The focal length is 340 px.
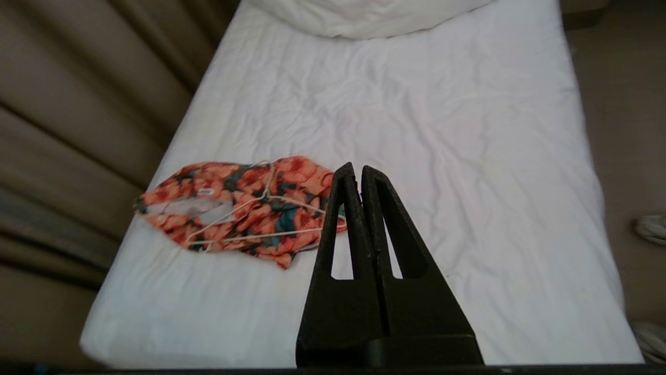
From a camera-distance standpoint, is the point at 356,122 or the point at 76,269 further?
the point at 76,269

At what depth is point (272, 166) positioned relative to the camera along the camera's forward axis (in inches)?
35.57

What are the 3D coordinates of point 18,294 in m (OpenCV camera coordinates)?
(-1.064, 0.354, 1.108)

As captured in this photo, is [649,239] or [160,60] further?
[160,60]

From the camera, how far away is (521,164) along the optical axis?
733 millimetres

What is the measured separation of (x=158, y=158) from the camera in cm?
153.8

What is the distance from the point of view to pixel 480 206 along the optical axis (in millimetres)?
710

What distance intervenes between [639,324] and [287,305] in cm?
115.9

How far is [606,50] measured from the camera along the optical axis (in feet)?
5.21

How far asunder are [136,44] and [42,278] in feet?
3.28

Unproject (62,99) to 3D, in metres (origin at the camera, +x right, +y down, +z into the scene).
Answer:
(-0.929, -0.306, 1.120)

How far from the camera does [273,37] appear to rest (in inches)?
49.71

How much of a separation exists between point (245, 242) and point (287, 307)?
19.0cm

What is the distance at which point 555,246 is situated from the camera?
2.081 ft

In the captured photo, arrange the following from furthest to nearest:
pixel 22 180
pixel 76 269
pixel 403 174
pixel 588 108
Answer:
pixel 588 108 → pixel 76 269 → pixel 22 180 → pixel 403 174

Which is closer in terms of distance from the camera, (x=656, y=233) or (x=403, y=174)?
(x=403, y=174)

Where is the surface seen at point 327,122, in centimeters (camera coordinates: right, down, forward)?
(-2.2, -19.4, 96.8)

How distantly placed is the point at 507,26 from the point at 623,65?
1.02 metres

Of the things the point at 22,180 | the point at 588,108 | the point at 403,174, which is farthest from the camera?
the point at 588,108

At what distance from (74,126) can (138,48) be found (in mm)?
497

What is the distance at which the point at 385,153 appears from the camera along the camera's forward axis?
85.1cm

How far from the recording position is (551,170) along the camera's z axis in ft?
2.33

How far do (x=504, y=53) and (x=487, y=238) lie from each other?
0.55 m
